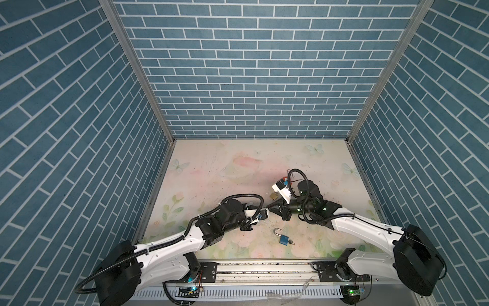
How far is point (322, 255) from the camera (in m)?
0.800
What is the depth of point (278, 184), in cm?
71.5
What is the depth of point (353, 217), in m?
0.553
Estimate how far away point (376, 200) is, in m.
1.017
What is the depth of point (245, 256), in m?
0.796
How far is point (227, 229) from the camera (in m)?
0.638
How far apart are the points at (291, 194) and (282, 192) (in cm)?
3.6
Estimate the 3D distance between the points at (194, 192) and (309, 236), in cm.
60.3
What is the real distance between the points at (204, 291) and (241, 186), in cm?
47.7
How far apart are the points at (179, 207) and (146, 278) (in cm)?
45.7
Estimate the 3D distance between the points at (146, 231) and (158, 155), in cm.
43.7
